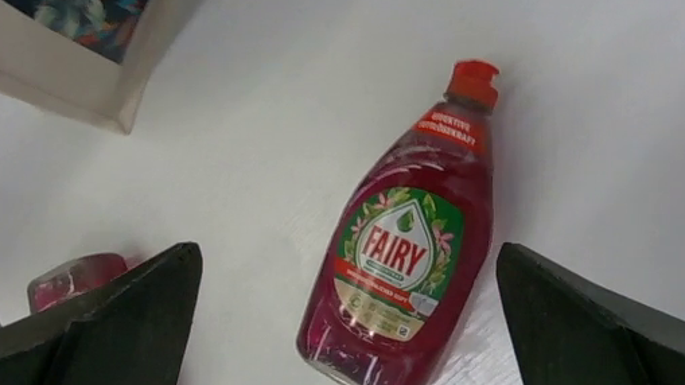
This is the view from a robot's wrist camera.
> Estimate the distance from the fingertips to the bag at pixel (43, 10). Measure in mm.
324 mm
